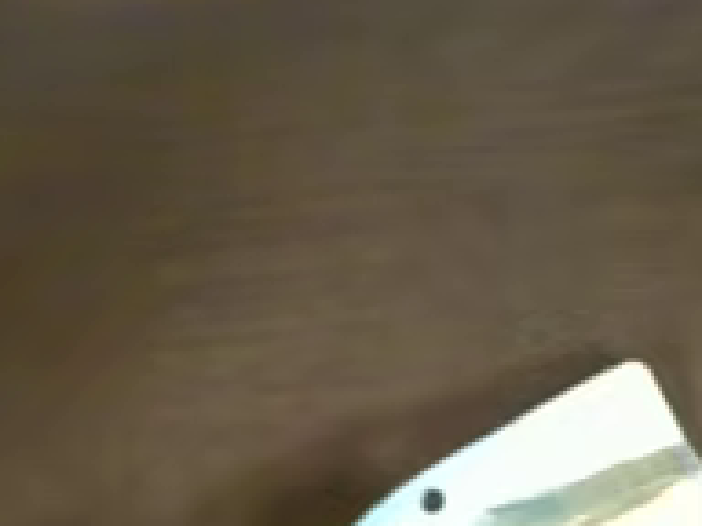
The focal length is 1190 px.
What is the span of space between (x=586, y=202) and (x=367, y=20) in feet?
0.404

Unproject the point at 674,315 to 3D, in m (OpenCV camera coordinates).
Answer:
(0.108, 0.017, 0.385)

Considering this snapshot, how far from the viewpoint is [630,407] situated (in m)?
0.363

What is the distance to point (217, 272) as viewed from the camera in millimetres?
461

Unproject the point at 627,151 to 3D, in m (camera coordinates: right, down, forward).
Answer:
(0.098, -0.040, 0.417)

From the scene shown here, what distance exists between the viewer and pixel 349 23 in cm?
48.5

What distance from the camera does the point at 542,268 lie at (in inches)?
16.18

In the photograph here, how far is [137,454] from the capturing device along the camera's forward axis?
1.451 feet

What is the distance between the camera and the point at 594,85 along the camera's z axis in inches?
17.02

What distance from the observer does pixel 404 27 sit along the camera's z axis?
47.4 cm

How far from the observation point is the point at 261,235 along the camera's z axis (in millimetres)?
460

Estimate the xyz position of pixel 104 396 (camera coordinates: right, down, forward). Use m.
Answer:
(-0.086, 0.050, 0.458)

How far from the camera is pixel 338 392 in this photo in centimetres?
42.2
